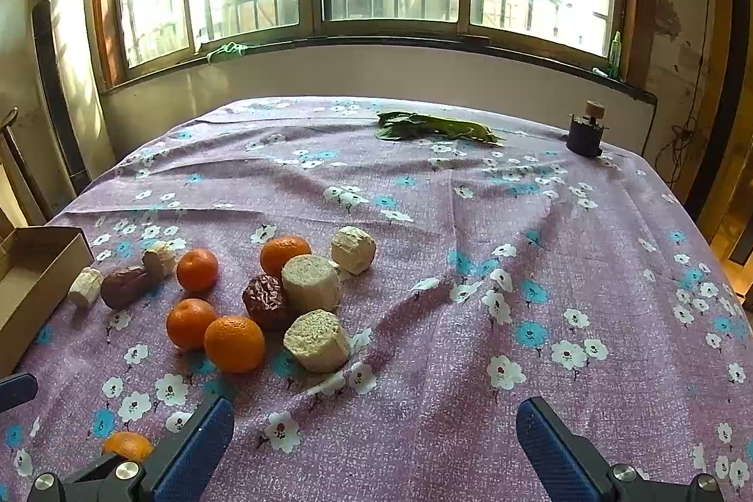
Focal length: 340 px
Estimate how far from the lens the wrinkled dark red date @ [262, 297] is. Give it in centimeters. 20 cm
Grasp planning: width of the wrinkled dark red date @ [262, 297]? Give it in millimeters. 25 mm
